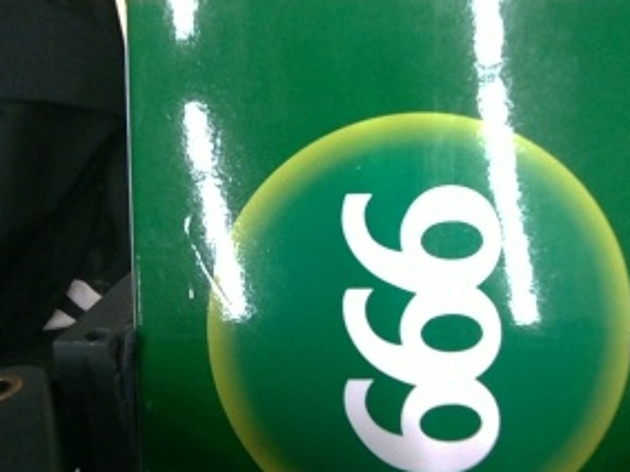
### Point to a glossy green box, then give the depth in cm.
(x=415, y=248), 6 cm

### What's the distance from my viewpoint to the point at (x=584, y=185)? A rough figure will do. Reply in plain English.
6 cm or so.

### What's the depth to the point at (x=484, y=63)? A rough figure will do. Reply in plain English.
About 6 cm.

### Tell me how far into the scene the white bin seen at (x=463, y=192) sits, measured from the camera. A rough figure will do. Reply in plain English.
I'd need a view that shows the white bin, and this one doesn't.

